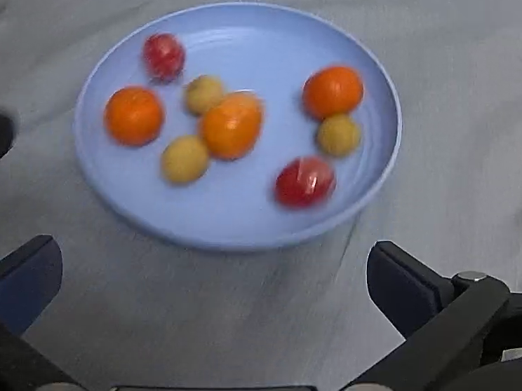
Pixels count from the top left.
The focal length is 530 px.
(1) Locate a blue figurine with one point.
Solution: No blue figurine in this image
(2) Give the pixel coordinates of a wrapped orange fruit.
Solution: <231, 125>
